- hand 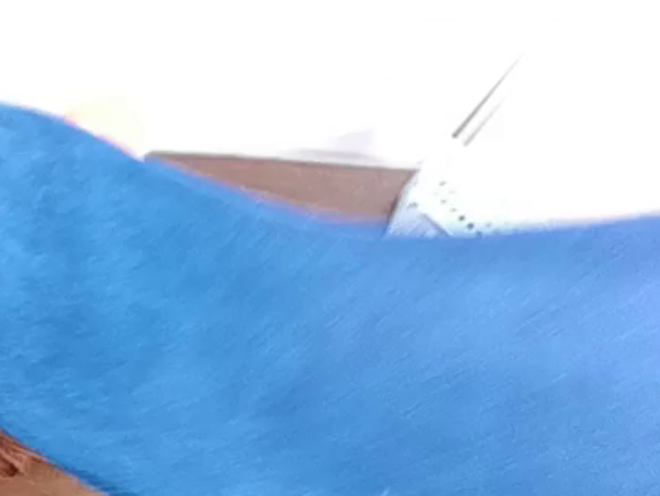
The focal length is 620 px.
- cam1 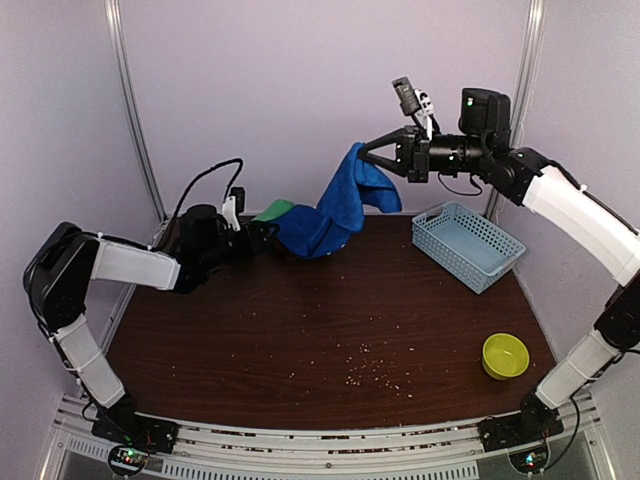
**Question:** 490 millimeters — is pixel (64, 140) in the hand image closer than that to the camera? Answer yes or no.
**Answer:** yes

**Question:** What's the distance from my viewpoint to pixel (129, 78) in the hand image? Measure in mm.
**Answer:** about 443 millimeters

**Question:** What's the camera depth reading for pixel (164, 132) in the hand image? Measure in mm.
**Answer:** about 512 millimeters

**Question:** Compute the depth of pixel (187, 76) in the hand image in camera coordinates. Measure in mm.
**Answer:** about 479 millimeters

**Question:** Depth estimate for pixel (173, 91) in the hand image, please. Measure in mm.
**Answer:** about 483 millimeters

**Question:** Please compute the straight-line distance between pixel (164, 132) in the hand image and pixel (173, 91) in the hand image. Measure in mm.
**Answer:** about 44 millimeters

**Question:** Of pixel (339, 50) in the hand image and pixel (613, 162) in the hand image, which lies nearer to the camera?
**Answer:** pixel (339, 50) in the hand image

